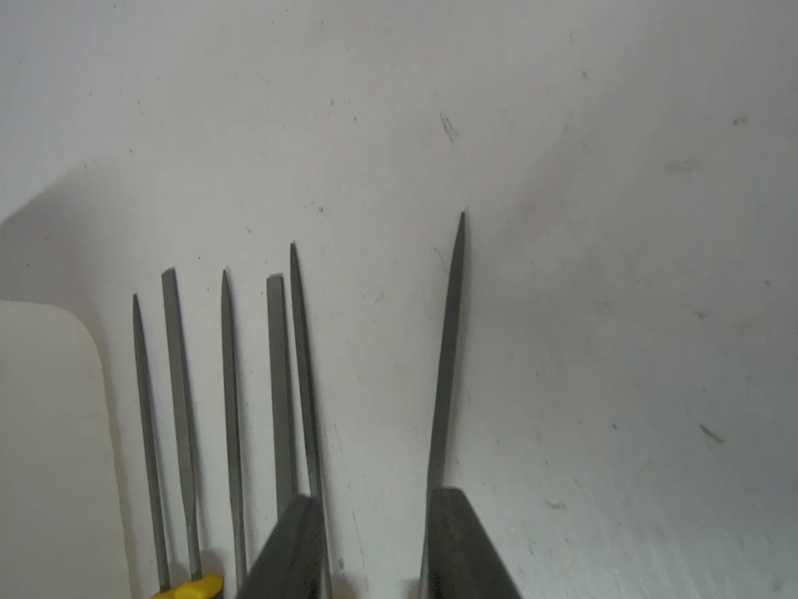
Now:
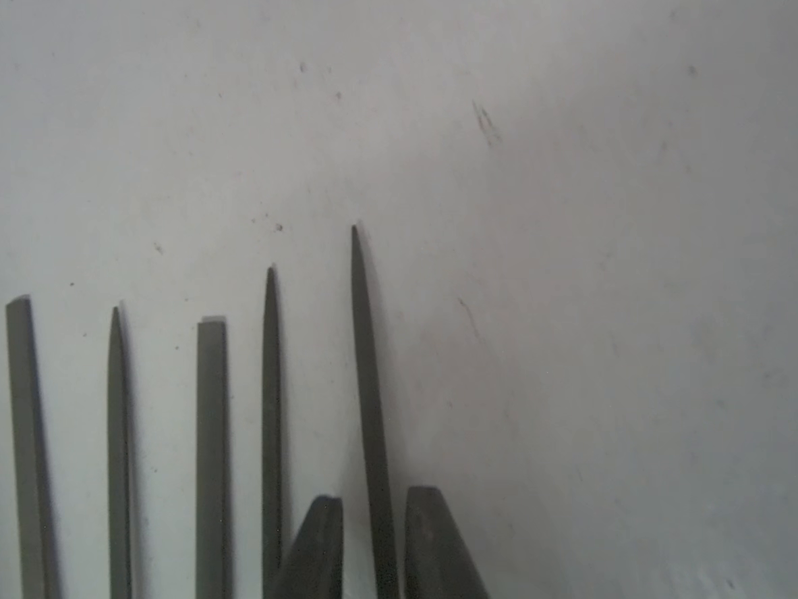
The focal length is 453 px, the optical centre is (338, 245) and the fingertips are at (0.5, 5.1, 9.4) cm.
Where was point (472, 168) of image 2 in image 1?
[440, 158]
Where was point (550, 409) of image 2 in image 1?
[493, 317]
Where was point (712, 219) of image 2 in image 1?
[599, 176]
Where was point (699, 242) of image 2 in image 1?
[591, 193]
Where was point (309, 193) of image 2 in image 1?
[338, 185]
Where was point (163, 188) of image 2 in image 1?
[250, 191]
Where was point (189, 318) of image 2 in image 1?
[264, 275]
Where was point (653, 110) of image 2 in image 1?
[559, 105]
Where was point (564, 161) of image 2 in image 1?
[500, 147]
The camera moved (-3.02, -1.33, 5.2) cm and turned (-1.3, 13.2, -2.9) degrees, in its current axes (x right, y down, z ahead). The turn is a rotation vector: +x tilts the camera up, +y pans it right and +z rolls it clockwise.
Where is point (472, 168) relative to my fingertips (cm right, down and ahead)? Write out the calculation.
Same point in image 1: (440, 158)
Lens distortion: small
With the camera's turn undone = (440, 158) rotated by (1.3, -13.2, 2.9) degrees = (339, 152)
Shift in x = 339 - 472 = -133 px
Pixels from centre = 339 - 338 = 1 px
Depth = (focal length × move right - pixels from centre × move ahead) / shift = (453 × (-3.02) - 1 × 5.2) / (-133) = (-1368.06 - 5.2) / (-133) = -1373.26 / (-133) = 10.3 cm
Right of the camera = (x - centre x) × depth / focal length = (472 - 338) × 10.3 / 453 = 3.0 cm
Down from the camera = (y - centre y) × depth / focal length = (168 - 245) × 10.3 / 453 = -1.8 cm
From the fingertips = (right, down, depth) - fingertips = (3.0, -1.8, 10.3) - (0.5, 5.1, 9.4) = (2.5, -6.9, 0.9) cm
Between the fingers? no
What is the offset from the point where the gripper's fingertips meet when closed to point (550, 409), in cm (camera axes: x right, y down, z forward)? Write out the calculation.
Same point in image 1: (493, 317)
Lens distortion: small
With the camera's turn undone = (493, 317) rotated by (1.3, -13.2, 2.9) degrees = (380, 308)
Shift in x = 380 - 550 = -170 px
Pixels from centre = 380 - 338 = 42 px
Depth = (focal length × move right - pixels from centre × move ahead) / shift = (453 × (-3.02) - 42 × 5.2) / (-170) = (-1368.06 - 218.4) / (-170) = -1586.46 / (-170) = 9.3 cm
Right of the camera ≈ 4.4 cm
Down from the camera ≈ 3.1 cm
From the fingertips = (right, down, depth) - fingertips = (4.4, 3.1, 9.3) - (0.5, 5.1, 9.4) = (3.9, -2.0, -0.1) cm
Between the fingers? no
